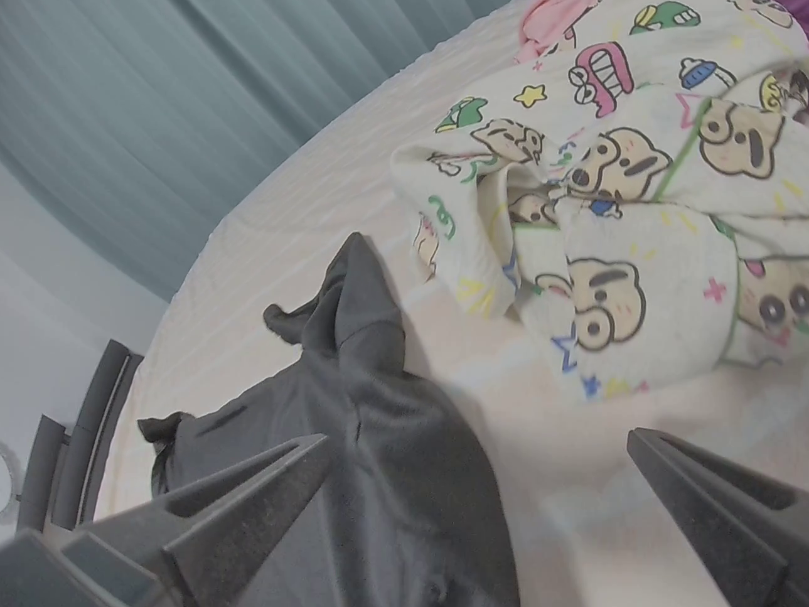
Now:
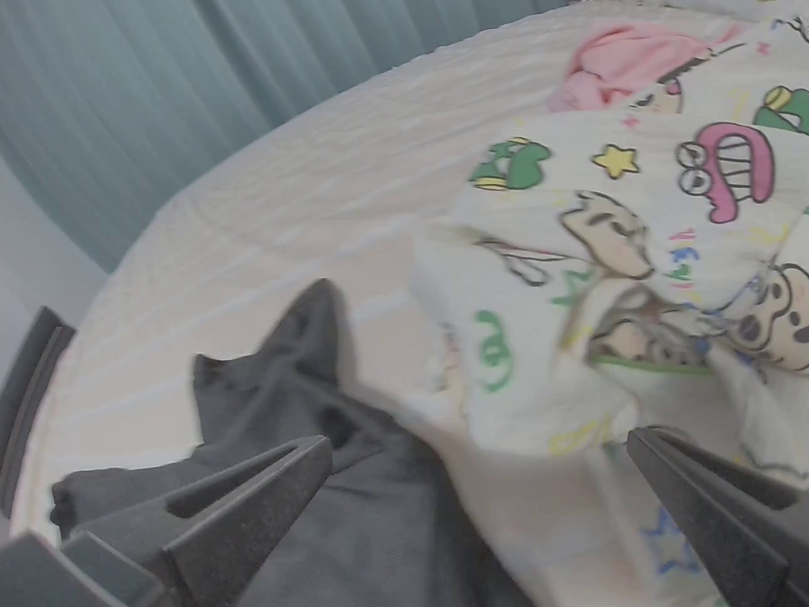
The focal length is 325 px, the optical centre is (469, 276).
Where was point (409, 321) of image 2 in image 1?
[414, 244]
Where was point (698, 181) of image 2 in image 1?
[587, 93]
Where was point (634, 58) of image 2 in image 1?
[556, 20]
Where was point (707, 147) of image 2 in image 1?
[585, 66]
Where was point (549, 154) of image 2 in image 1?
[485, 102]
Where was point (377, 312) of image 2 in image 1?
[393, 245]
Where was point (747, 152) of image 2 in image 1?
[608, 59]
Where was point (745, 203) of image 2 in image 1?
[620, 97]
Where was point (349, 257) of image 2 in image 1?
[372, 217]
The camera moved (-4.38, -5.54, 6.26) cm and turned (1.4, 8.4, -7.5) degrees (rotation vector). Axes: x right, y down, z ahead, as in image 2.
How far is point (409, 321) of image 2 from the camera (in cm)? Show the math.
Same point in image 1: (414, 244)
Lens distortion: small
Without the rotation = (414, 244) rotated by (-1.4, -8.4, 7.5) degrees = (368, 241)
Disparity in y = 241 - 321 = -80 px
Pixels from centre = 241 - 276 = -35 px
Depth = (focal length * move down - pixels from centre * move ahead) / disparity = (325 * (-5.54) - (-35) * 6.26) / (-80) = (-1800.5 - (-219.1)) / (-80) = -1581.4 / (-80) = 19.8 cm
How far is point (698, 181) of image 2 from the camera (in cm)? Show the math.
Same point in image 1: (587, 93)
Lens distortion: too large to triangulate
Depth by eye: about 12.5 cm
